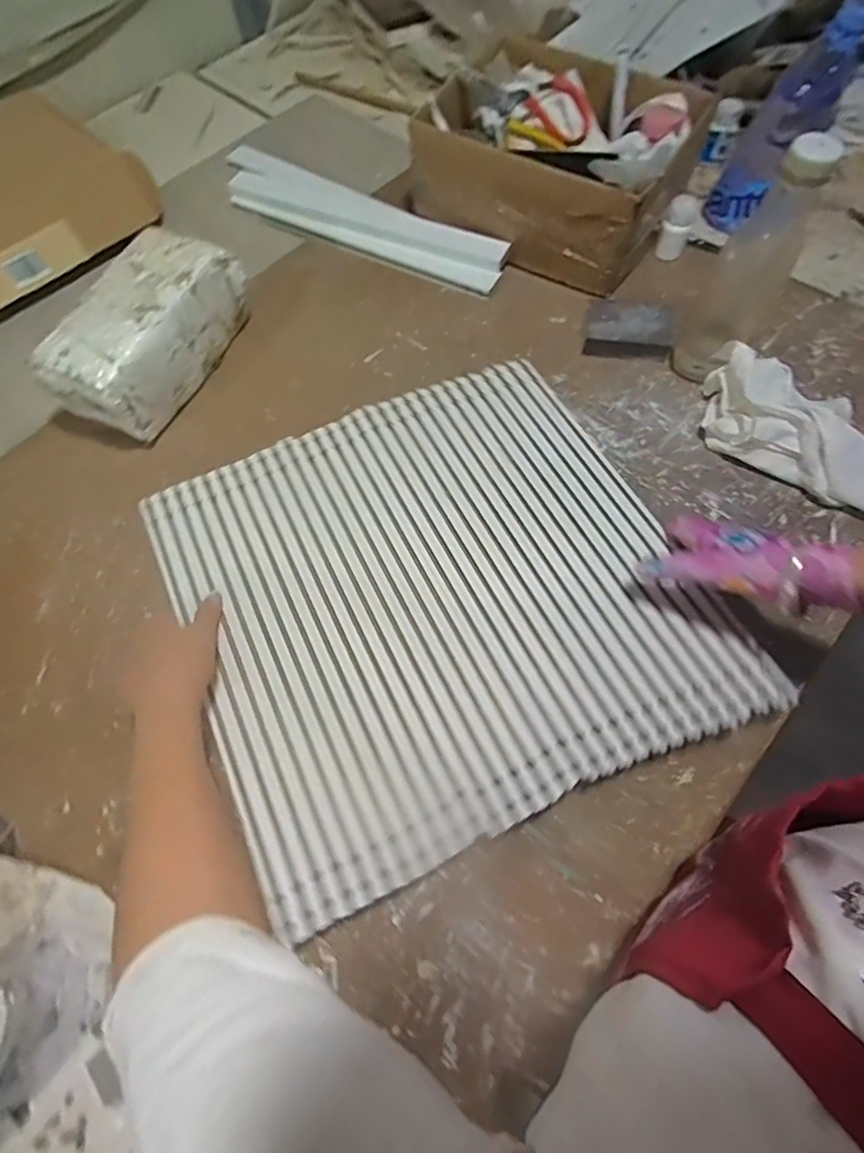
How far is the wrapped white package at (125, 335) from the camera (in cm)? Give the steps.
Opposite edges: (221, 248), (75, 416)
True size: about 26.3 cm
Size in the image = sqrt((221 - 75)^2 + (416 - 248)^2) = 223 px
Focal length: about 510 px
Distance from the camera = focal length * true size / size in the image = 510 * 26.3 / 223 = 60.1 cm
